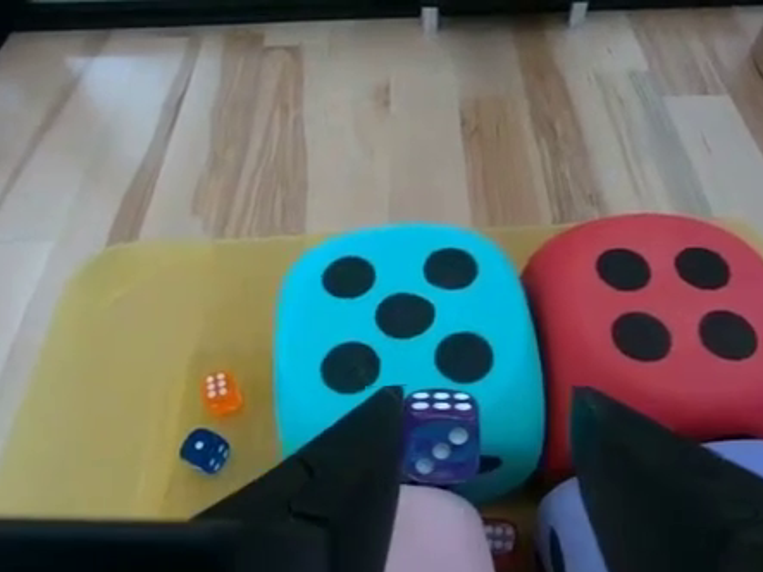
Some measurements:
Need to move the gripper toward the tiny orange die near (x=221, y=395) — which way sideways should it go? left
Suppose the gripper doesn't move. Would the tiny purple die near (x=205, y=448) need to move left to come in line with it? no
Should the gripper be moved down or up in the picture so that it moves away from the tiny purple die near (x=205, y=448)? up
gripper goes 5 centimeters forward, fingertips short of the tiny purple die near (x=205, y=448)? yes
